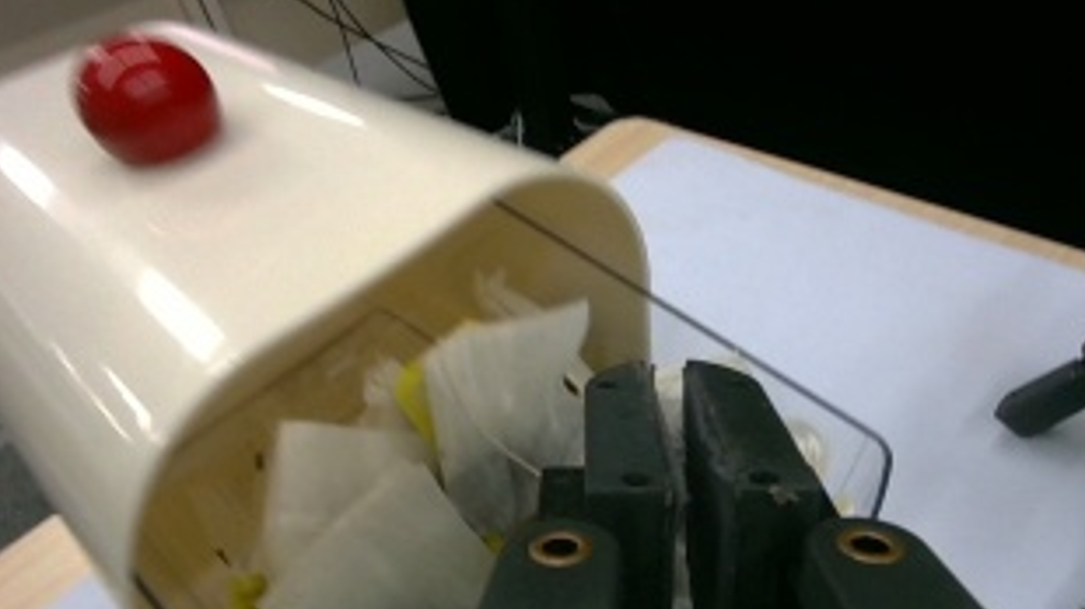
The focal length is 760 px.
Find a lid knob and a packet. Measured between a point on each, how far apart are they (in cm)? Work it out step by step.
Lid knob: pixel (145, 99), depth ≈ 14.8 cm
Packet: pixel (519, 379), depth ≈ 15.3 cm
Difference in the image plane ≈ 9.2 cm
Depth difference = 15.3 - 14.8 = 0.5 cm
Straight-line distance = √(difference in the image plane² + depth difference²) = √(9.2² + 0.5²) = 9.2 cm
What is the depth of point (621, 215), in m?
0.173
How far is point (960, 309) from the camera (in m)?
0.410
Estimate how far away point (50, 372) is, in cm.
13.3
